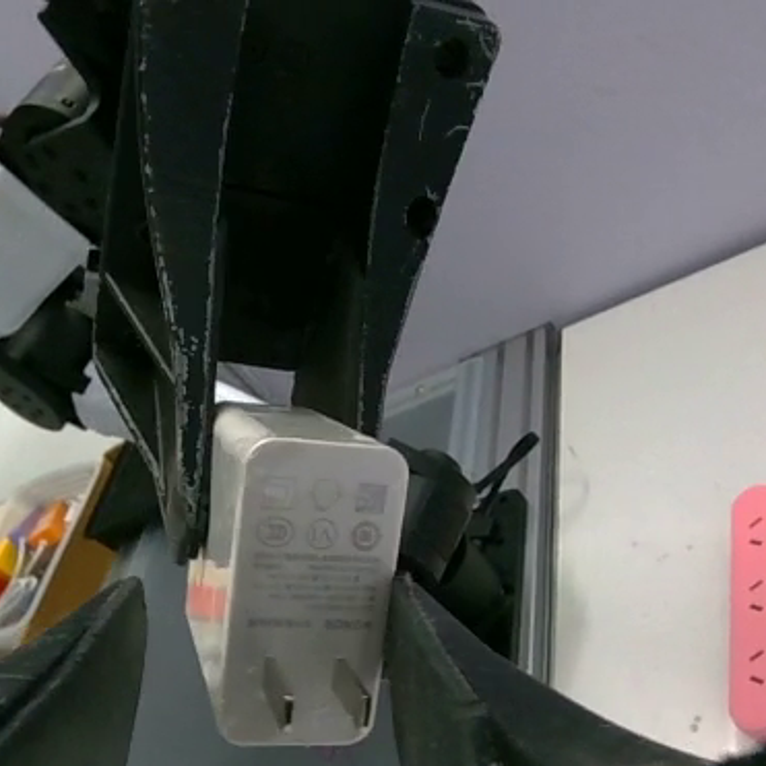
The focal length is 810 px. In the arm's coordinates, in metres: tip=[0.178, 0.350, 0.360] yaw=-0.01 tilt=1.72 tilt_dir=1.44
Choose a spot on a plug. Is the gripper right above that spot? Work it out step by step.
Plug: at (292, 572)
Going straight down, the gripper lands at: (264, 592)
Offset right in the picture ≈ 0.010 m
Offset up in the picture ≈ -0.006 m, ignoring height (the point only appears above the landing spot because of the viewpoint)
Picture right, in the arm's axes = (cos(yaw), sin(yaw)) = (cos(-0.01), sin(-0.01)) = (1.000, -0.010)
Picture up, in the arm's axes = (-sin(yaw), cos(yaw)) = (0.010, 1.000)
Move = offset right * picture right + offset up * picture up = 0.010 * (1.000, -0.010) + (-0.006) * (0.010, 1.000) = (0.010, -0.006) m
New position = tip + move = (0.178, 0.350) + (0.010, -0.006) = (0.188, 0.344) m
Length of the move = sqrt(0.010^2 + (-0.006)^2) = 0.012 m
Lined up (within 0.02 m)? 0.012 < 0.02, so yes
